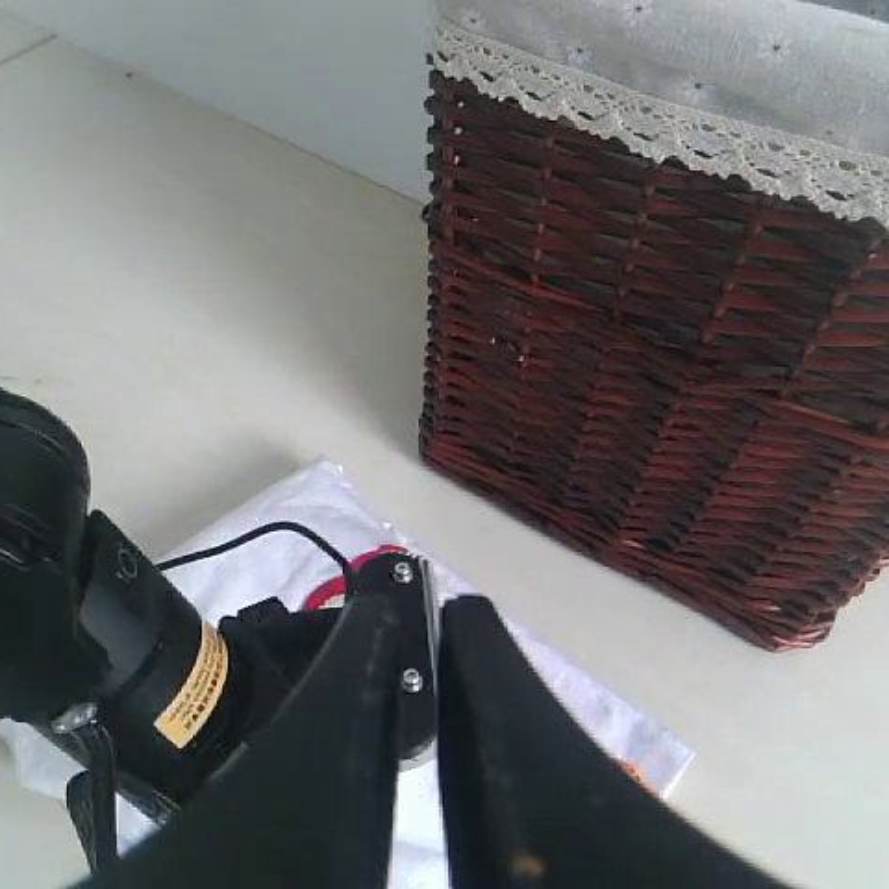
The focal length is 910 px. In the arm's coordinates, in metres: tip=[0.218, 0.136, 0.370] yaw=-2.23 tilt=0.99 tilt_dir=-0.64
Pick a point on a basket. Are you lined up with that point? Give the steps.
Basket: at (715, 410)
Going straight down, the gripper lands: below the picture
Error right in the picture: about 0.138 m
Error up in the picture: about 0.208 m
Picture right, in the arm's axes = (cos(yaw), sin(yaw)) = (cos(-2.23), sin(-2.23)) = (-0.612, -0.790)
Picture up, in the arm's axes = (-sin(yaw), cos(yaw)) = (0.790, -0.612)
Move = error right * picture right + error up * picture up = 0.138 * (-0.612, -0.790) + 0.208 * (0.790, -0.612) = (0.080, -0.236) m
Target = tip + move = (0.218, 0.136) + (0.080, -0.236) = (0.298, -0.100) m
Distance to move = sqrt(0.080^2 + (-0.236)^2) = 0.249 m
Lined up (within 0.02 m)? 0.249 >= 0.02, so no
